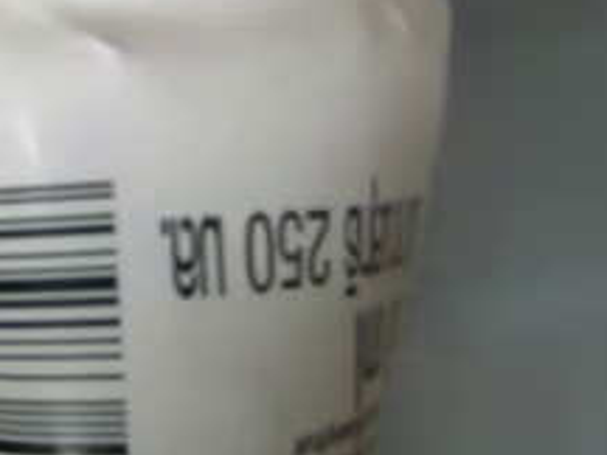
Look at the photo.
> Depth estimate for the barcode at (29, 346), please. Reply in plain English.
The range from the camera to the barcode at (29, 346) is 2.4 inches.
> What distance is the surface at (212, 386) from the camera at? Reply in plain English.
The photo places the surface at (212, 386) at a depth of 2.4 inches.
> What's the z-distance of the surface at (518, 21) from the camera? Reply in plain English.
The camera depth at the surface at (518, 21) is 5.3 inches.
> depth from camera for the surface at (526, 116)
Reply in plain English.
The photo places the surface at (526, 116) at a depth of 5.4 inches.
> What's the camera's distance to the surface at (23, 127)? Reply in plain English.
The camera is separated from the surface at (23, 127) by 2.3 inches.
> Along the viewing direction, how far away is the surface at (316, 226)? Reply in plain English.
Looking through the camera, the surface at (316, 226) is about 2.5 inches away.
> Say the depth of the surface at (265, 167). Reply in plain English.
The surface at (265, 167) has a depth from the camera of 2.4 inches.
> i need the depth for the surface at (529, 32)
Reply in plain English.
The surface at (529, 32) is at a depth of 5.4 inches.
